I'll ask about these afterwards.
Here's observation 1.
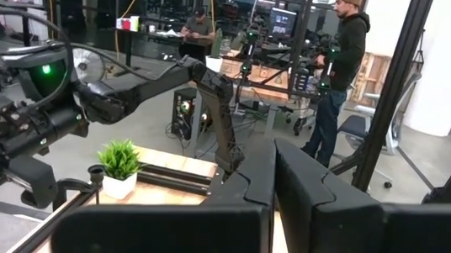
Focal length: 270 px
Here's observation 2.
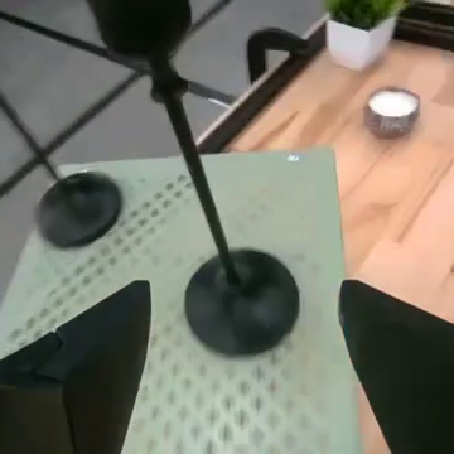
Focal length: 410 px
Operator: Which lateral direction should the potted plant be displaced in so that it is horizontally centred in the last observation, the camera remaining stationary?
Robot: Left
